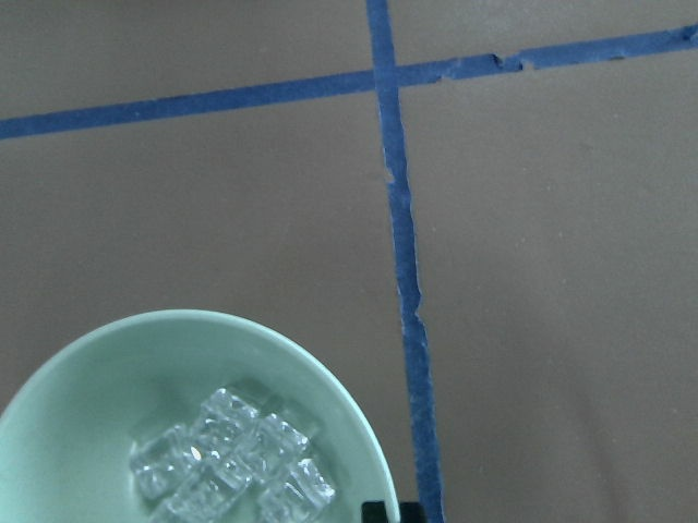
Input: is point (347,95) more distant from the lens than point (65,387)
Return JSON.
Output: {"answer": true}
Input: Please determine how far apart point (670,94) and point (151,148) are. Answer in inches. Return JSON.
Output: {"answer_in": 8.9}
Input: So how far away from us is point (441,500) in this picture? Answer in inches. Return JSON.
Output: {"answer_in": 7.7}
